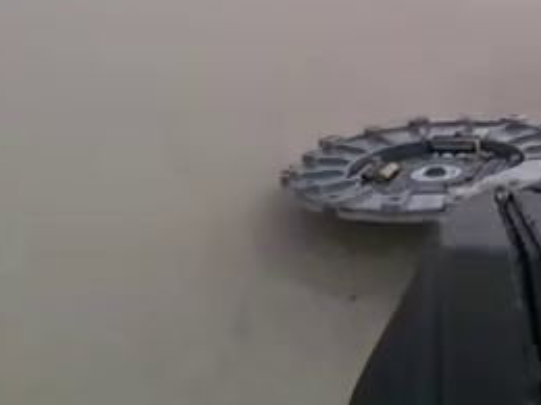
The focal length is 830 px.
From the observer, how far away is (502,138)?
24.3cm

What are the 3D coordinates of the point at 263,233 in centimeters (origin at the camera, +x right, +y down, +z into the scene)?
(-0.2, 0.9, 25.4)

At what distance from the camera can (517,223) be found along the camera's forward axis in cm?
8.0

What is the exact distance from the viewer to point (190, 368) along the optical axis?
20.9 cm

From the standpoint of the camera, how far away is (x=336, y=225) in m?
0.255

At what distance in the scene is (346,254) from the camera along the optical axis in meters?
0.243

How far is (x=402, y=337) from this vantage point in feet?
0.231

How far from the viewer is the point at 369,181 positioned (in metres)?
0.242

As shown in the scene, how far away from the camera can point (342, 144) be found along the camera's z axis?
261 mm

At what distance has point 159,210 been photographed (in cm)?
26.6
